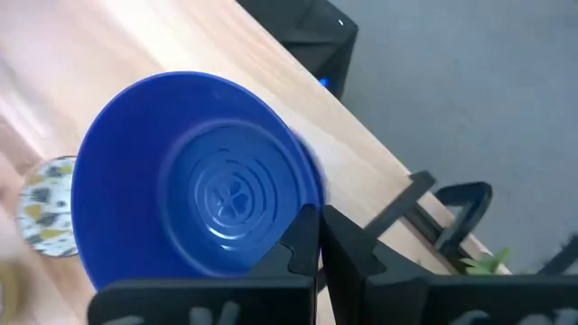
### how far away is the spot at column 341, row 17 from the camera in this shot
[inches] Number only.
31.5

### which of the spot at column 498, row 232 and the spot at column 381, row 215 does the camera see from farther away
spot at column 498, row 232

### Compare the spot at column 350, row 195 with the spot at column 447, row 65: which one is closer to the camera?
spot at column 350, row 195

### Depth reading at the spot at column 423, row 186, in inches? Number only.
8.0

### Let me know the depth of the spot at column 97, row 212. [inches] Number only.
5.3

